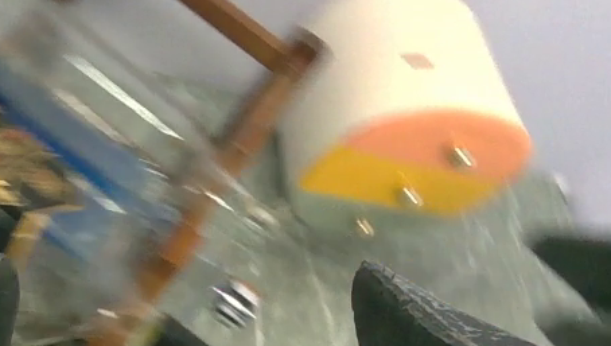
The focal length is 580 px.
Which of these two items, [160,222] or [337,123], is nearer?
[160,222]

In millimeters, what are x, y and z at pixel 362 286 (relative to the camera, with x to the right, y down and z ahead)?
(13, 27, 142)

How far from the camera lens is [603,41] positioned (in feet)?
2.613

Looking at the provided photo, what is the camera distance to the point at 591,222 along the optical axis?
1064 mm

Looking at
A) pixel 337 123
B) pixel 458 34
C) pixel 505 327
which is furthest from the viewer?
pixel 505 327

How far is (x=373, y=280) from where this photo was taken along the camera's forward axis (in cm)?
13.5

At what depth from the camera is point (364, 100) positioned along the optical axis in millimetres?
550

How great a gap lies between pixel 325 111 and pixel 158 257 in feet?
1.015

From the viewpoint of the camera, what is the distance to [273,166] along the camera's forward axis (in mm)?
732

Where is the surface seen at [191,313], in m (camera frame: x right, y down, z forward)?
(-0.079, 0.097, 0.393)

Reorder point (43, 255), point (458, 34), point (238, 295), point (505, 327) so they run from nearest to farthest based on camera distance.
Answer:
point (43, 255) → point (238, 295) → point (458, 34) → point (505, 327)

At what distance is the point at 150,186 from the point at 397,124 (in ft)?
0.919

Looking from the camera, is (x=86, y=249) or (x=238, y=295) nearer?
(x=86, y=249)

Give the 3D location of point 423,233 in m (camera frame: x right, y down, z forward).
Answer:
(0.155, 0.083, 0.822)

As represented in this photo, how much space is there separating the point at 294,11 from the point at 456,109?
0.770 feet

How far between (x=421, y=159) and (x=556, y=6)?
291mm

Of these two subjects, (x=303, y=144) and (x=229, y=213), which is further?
(x=303, y=144)

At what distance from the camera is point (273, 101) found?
428 millimetres

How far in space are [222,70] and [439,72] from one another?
288 millimetres

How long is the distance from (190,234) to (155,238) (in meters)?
0.019

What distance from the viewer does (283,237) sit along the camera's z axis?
0.687 meters

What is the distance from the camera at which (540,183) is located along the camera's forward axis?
1.040 meters

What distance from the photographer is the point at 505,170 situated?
631 mm
